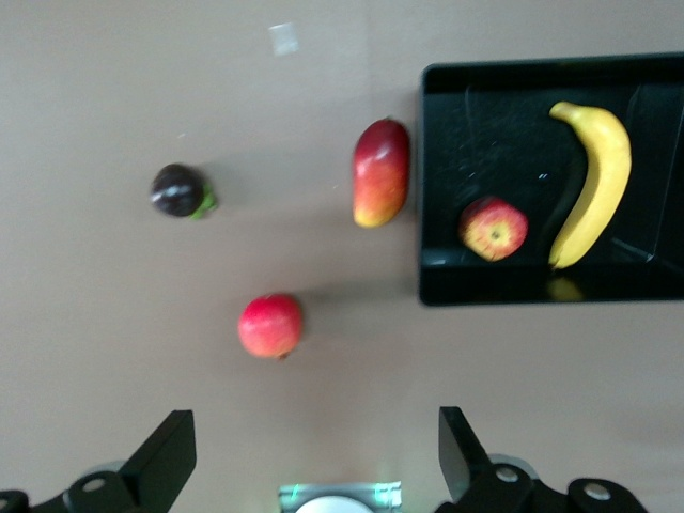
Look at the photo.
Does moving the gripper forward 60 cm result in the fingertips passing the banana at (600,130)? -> yes
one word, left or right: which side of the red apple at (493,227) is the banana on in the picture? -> right
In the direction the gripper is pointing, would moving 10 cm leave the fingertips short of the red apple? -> yes
